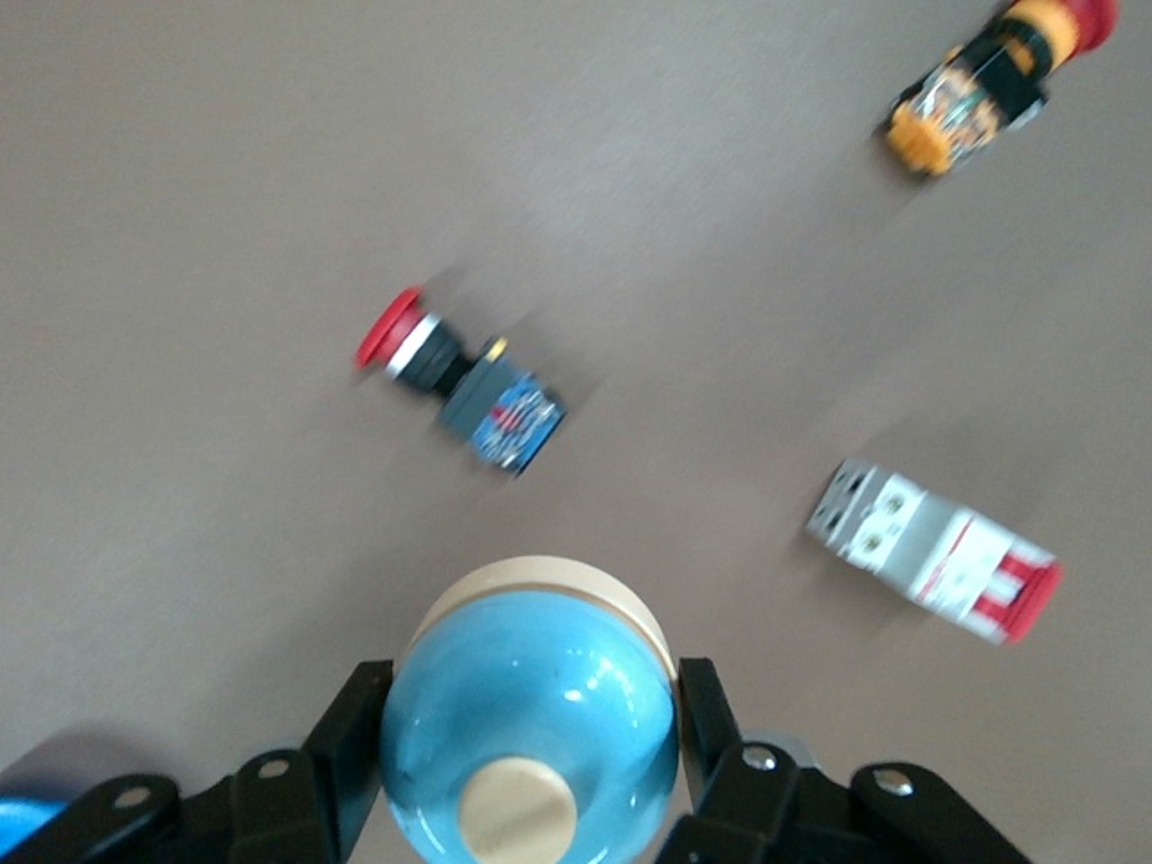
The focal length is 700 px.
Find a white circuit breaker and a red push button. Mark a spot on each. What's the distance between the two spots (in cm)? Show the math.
White circuit breaker: pixel (931, 555), depth ~ 25.4 cm
Red push button: pixel (459, 378), depth ~ 26.8 cm
Difference across the image ~ 18.7 cm
Depth difference = 26.8 - 25.4 = 1.4 cm
Distance = sqrt(difference across the image**2 + depth difference**2) = sqrt(18.7**2 + 1.4**2) = 18.8 cm
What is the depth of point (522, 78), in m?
0.273
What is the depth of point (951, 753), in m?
0.336
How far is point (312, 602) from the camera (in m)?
0.302
